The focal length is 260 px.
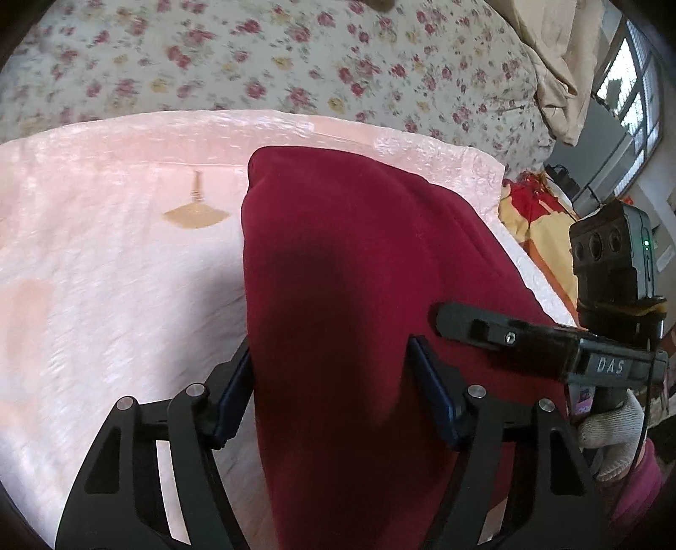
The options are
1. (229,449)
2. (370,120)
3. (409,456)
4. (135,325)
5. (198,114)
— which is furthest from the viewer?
(370,120)

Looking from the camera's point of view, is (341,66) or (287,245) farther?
(341,66)

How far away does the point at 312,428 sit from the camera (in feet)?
0.27

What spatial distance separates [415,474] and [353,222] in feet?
0.40

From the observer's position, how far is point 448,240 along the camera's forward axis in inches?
6.07

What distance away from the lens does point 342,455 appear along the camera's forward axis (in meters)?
0.08

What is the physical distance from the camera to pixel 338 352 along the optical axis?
9.6cm

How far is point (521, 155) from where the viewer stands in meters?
0.52

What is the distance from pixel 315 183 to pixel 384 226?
0.159ft

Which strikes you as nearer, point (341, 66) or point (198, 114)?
point (198, 114)

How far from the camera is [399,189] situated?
162 mm

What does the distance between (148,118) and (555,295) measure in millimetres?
651

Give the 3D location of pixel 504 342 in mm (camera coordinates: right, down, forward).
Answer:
(83, 31, 105)

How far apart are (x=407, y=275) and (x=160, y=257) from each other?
19.9 centimetres

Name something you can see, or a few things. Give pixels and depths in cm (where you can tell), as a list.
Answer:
- gold fan motif (196, 215): 23.6 cm
- magenta sleeve (637, 494)
- floral-print bed (253, 64): 25.0 cm
- pink quilted bedspread (105, 274)

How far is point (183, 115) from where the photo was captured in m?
0.23

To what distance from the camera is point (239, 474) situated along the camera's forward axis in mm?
110

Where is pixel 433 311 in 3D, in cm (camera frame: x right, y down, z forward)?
(5.1, 1.7, 12.9)
